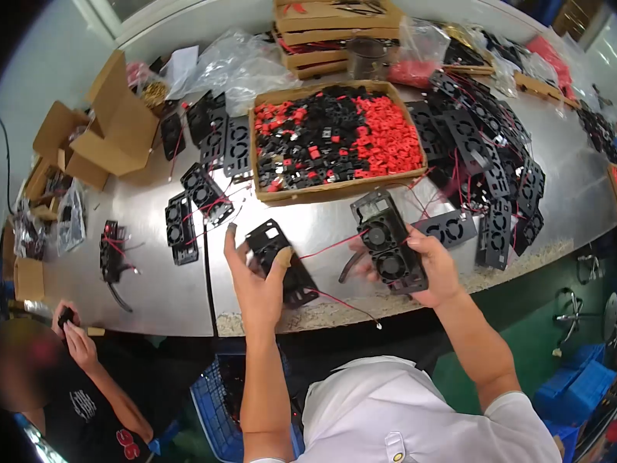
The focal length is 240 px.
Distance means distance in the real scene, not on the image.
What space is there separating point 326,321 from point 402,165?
0.296 m

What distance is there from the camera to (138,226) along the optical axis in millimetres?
433

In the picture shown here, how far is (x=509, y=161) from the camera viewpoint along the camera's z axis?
33.3cm

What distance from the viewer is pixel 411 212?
1.263 feet

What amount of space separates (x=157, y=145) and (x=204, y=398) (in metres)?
0.981

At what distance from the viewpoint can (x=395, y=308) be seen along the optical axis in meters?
0.355

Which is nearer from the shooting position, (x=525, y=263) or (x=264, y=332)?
(x=264, y=332)

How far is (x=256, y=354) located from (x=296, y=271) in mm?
136

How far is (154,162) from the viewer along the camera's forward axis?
0.466 m

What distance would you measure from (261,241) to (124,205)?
412 mm

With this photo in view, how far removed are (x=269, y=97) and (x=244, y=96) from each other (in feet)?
0.213

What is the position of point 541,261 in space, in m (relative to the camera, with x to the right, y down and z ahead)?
(0.519, 0.064, 0.332)

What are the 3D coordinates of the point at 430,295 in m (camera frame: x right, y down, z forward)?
(0.159, 0.084, 0.274)

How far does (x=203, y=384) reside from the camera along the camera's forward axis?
31.37 inches

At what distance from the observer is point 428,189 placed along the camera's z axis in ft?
1.289

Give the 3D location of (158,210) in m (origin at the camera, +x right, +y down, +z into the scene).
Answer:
(-0.324, -0.046, 0.435)

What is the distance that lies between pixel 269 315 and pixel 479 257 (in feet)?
1.277

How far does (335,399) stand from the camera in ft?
1.161

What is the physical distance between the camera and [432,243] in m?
0.249
